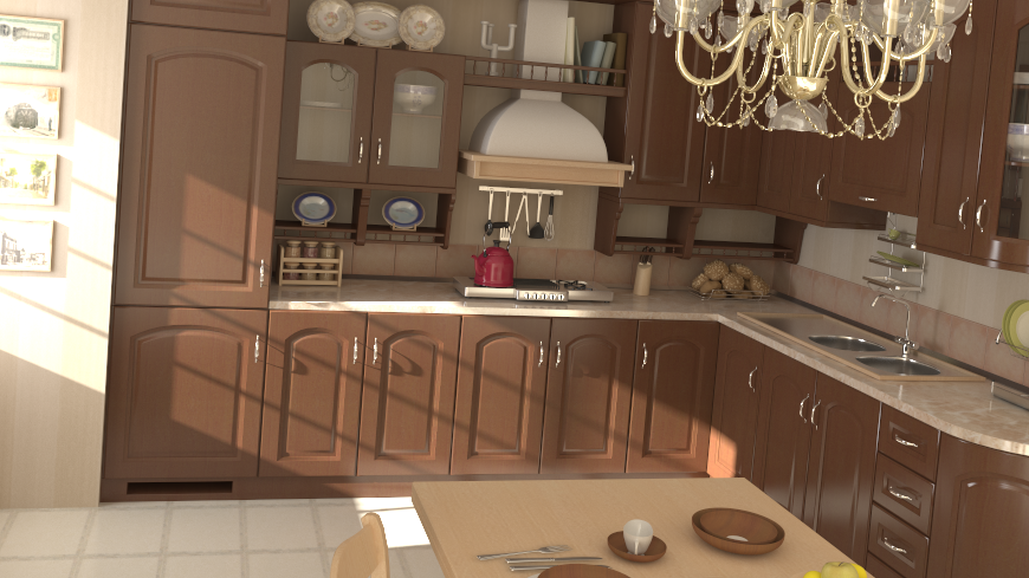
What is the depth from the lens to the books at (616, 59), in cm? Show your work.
Edges: (615, 32), (615, 86)
Physical size across the line of sight ≈ 26.2 cm
Apparent size = 86 - 32 = 54 px
Focal length ≈ 1050 px
Distance from the camera = focal length × physical size / apparent size = 1050 × 26.2 / 54 = 509.4 cm
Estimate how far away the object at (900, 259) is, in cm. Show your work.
Edges: (876, 253), (918, 266)
Physical size across the line of sight ≈ 18.5 cm
Apparent size = √((918 - 876)² + (266 - 253)²) = 44 px
Distance from the camera = focal length × physical size / apparent size = 1050 × 18.5 / 44 = 441.5 cm
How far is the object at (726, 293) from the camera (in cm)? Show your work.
Edges: (693, 293), (767, 295)
Physical size across the line of sight ≈ 37.1 cm
Apparent size = √((767 - 693)² + (295 - 293)²) = 74 px
Distance from the camera = focal length × physical size / apparent size = 1050 × 37.1 / 74 = 526.4 cm
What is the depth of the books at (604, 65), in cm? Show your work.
Edges: (611, 41), (601, 85)
Physical size across the line of sight ≈ 21.8 cm
Apparent size = √((611 - 601)² + (85 - 41)²) = 45 px
Distance from the camera = focal length × physical size / apparent size = 1050 × 21.8 / 45 = 508.7 cm
